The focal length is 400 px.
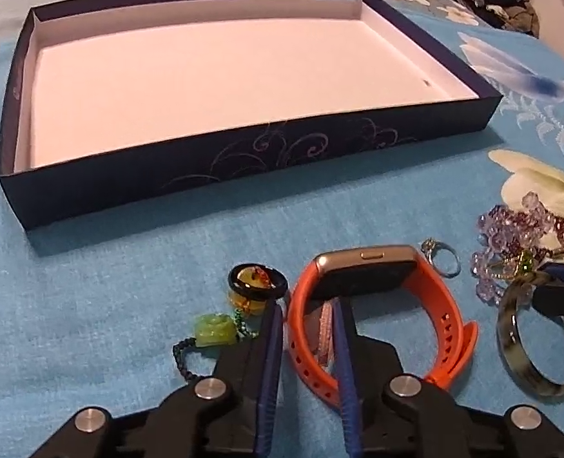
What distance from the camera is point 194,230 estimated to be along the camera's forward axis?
164mm

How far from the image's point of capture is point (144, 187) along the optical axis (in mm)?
163

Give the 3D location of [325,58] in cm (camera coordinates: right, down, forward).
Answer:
(3.2, -12.7, 27.5)

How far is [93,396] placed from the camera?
0.114m

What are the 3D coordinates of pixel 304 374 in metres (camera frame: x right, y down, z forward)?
(0.007, 0.050, 0.129)

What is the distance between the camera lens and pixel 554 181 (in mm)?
237

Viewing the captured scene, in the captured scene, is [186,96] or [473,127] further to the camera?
[473,127]

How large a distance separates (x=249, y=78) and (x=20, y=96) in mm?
141

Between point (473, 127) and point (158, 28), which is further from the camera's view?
point (158, 28)

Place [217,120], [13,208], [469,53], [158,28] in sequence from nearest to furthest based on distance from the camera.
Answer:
[13,208] → [217,120] → [158,28] → [469,53]

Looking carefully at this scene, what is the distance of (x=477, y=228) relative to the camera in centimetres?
19.3

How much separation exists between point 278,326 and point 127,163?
0.292ft

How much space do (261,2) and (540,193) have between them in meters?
0.265

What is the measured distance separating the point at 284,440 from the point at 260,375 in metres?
0.046

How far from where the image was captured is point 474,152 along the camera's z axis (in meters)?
0.237

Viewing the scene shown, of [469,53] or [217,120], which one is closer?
[217,120]

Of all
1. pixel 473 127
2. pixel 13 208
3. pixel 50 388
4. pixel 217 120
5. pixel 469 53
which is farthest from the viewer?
pixel 469 53

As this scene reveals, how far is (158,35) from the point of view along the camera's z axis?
260 mm

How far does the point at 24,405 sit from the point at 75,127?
14.3cm

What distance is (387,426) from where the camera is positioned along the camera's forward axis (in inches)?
2.80

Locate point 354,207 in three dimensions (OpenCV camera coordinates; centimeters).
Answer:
(3.4, -1.0, 18.7)

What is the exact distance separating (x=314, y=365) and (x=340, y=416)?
2.1cm

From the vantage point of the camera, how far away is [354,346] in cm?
9.4
